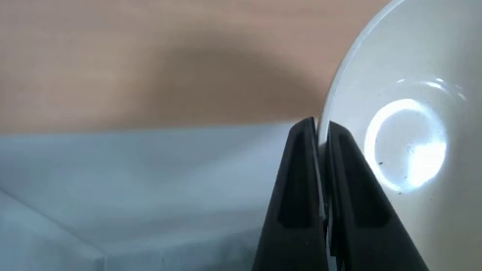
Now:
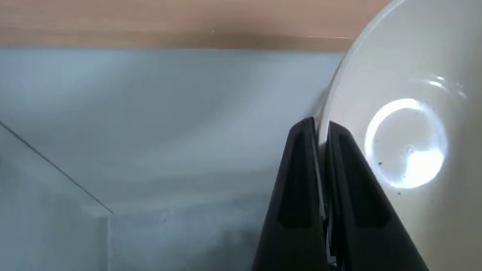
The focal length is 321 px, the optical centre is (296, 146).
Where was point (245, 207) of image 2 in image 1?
[243, 242]
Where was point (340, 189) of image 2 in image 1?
on the gripper
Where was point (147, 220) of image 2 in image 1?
[144, 258]
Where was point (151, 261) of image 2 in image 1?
out of view
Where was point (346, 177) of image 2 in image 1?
on the gripper
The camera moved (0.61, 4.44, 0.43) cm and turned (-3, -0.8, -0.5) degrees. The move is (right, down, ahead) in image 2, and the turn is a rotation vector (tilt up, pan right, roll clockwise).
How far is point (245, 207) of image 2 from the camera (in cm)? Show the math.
Match in image 1: (243, 242)
Lens distortion: small
Corrected for the turn = (243, 242) rotated by (3, 0.8, 0.5) degrees = (248, 223)
Parallax in y = 223 − 207 = 16 px
Pixels from centre = 223 − 146 = 77 px
Depth = (focal length × move down − pixels from centre × move ahead) ÷ parallax = (321 × 4.44 − 77 × 0.43) ÷ 16 = (1425.24 − 33.11) ÷ 16 = 1392.13 ÷ 16 = 87.0 cm
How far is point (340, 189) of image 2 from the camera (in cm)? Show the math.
Match in image 1: it moves with the camera, so can't triangulate
Depth by eye ≈ 9.1 cm
